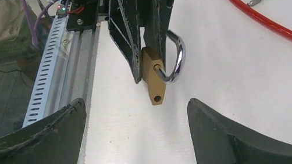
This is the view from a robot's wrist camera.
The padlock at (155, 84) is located 63 millimetres from the end effector's fingertips.
